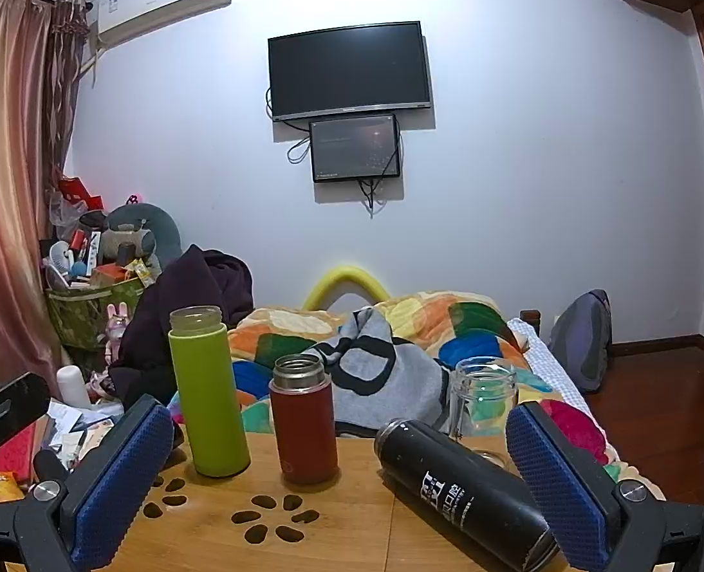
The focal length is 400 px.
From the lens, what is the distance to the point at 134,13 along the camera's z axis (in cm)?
160.6

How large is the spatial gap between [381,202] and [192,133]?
3.498ft

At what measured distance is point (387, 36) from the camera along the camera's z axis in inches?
63.51

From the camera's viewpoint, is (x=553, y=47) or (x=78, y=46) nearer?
(x=553, y=47)

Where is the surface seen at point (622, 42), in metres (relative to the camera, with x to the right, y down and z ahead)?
(1.491, -1.334, 1.485)

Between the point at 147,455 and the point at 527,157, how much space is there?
6.503 ft

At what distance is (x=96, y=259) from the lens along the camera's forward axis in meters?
1.747

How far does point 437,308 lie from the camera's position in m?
1.091

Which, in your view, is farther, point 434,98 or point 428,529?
point 434,98

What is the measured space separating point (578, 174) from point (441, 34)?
0.960 meters

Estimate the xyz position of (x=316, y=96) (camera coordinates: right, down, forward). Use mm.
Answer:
(-161, -895, 1721)

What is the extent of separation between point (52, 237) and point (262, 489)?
7.291ft

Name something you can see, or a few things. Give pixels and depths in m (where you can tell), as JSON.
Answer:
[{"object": "black flask", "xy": [464, 495], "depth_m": 0.269}, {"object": "clear glass jar", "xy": [481, 401]}]

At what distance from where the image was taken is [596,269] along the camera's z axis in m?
1.795

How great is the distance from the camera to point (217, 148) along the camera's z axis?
6.200 ft

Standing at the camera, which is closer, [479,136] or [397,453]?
[397,453]

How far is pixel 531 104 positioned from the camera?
5.439 feet

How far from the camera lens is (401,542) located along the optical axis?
284 mm
